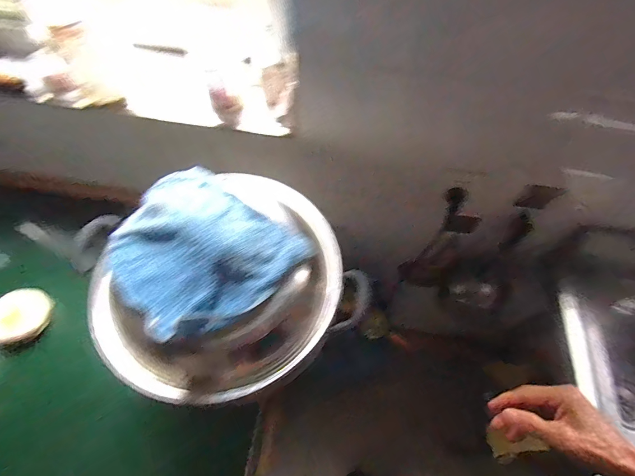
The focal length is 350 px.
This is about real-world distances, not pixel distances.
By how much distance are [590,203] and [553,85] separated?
0.906 ft

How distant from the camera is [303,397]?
119.0 cm

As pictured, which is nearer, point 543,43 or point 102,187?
point 543,43

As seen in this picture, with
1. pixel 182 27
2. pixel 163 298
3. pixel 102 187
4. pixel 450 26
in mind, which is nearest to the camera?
pixel 163 298

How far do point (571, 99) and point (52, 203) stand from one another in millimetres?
1623

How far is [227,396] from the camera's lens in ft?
1.312

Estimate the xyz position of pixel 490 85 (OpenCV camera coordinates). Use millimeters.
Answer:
(436, -382, 877)

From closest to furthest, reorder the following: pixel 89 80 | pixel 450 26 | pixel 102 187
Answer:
pixel 89 80 < pixel 450 26 < pixel 102 187

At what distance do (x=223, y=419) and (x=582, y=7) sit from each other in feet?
4.413

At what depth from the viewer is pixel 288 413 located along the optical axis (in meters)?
1.155

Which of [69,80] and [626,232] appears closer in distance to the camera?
[69,80]

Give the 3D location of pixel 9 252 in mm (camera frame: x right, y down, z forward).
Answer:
(-977, 49, 1113)

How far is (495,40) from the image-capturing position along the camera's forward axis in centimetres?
81.8

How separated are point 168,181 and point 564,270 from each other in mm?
931

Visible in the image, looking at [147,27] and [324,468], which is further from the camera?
[324,468]

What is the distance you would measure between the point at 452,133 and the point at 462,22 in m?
0.270

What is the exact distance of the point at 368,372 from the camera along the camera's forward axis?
128.4 cm

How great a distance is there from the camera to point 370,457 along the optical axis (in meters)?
1.186

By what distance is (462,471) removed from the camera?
3.785 feet

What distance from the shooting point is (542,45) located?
0.750m

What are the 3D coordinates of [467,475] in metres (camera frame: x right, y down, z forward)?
(0.510, 0.813, 1.146)

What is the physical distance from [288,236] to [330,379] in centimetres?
95.9

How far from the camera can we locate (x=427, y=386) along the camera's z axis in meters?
1.262
